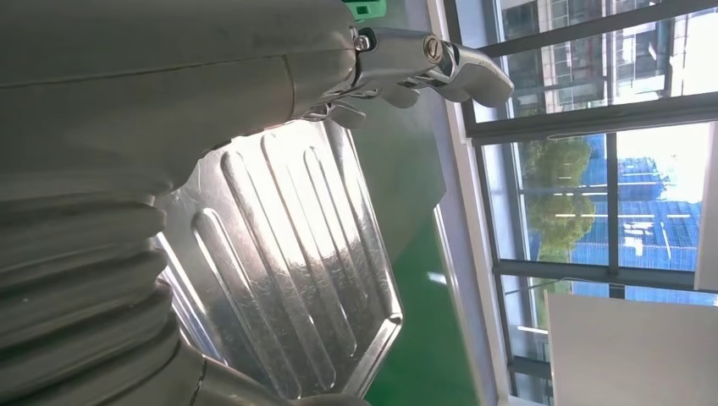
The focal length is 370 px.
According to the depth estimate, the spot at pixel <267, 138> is 28.8 centimeters from the camera.
